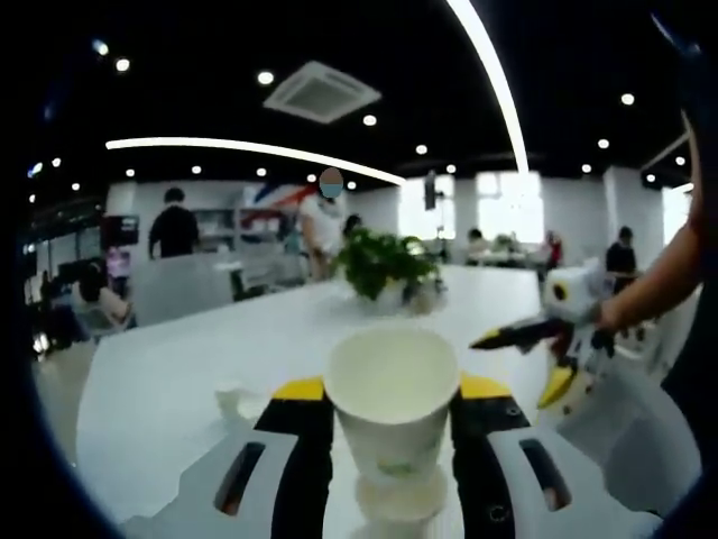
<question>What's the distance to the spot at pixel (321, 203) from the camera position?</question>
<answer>1.65 m.</answer>
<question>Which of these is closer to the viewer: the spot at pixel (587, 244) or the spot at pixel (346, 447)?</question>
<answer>The spot at pixel (346, 447).</answer>
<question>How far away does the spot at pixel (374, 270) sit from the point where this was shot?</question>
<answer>0.80 m.</answer>
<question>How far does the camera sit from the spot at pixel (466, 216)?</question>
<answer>5.53 m.</answer>
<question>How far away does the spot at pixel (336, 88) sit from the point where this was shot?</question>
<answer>1.72 m.</answer>
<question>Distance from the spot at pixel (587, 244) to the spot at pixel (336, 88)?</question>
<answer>5.48 m.</answer>
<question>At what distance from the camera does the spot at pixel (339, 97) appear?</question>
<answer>1.90 m.</answer>
